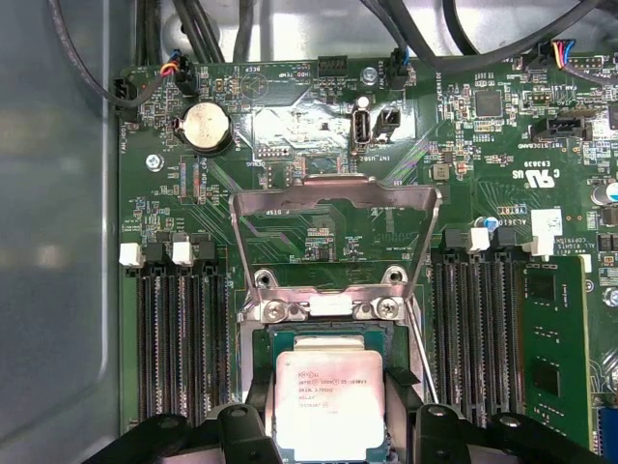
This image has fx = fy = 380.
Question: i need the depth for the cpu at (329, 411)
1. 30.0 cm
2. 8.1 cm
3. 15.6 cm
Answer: 3.

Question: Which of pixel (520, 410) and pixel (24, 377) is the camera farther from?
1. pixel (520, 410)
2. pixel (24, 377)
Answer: 1.

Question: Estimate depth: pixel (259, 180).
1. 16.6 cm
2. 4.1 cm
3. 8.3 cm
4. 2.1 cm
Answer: 1.

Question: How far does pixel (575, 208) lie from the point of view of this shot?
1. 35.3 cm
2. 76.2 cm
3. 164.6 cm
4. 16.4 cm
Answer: 4.

